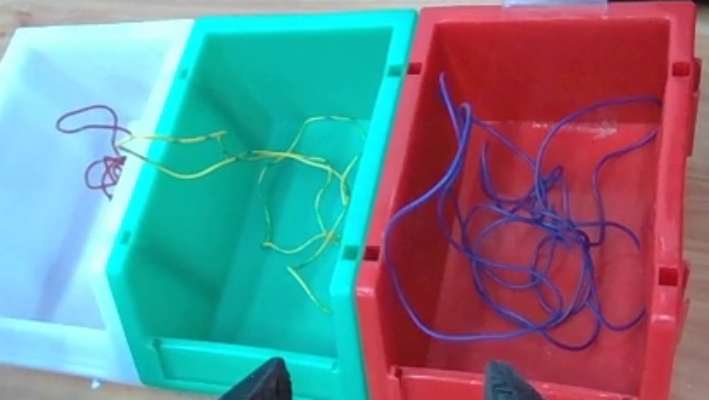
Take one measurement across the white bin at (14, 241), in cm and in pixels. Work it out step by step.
Actual size ≈ 18.5 cm
Opposite edges: (19, 365), (70, 26)
Size in pixels = √((70 − 19)² + (365 − 26)²) = 343 px
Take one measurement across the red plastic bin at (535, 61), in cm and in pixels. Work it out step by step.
Actual size ≈ 12.0 cm
Opposite edges: (379, 185), (681, 233)
Size in pixels = √((681 − 379)² + (233 − 185)²) = 306 px
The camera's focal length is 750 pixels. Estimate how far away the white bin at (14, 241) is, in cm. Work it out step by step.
Depth = focal length × actual size ÷ size in pixels = 750 × 18.5 ÷ 343 = 40.5 cm
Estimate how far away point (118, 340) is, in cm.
35.2
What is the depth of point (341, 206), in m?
0.40
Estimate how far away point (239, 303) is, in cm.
39.7
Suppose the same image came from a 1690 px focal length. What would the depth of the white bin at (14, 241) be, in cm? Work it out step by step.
Depth = focal length × actual size ÷ size in pixels = 1690 × 18.5 ÷ 343 = 91.2 cm
